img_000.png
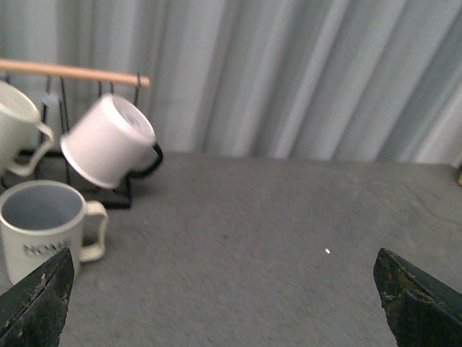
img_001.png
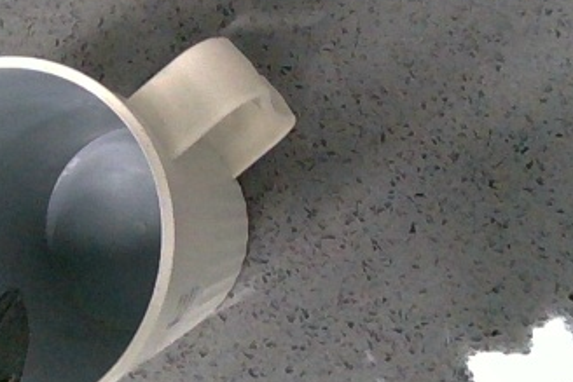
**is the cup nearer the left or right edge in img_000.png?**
left

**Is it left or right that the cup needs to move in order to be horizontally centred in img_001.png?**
right

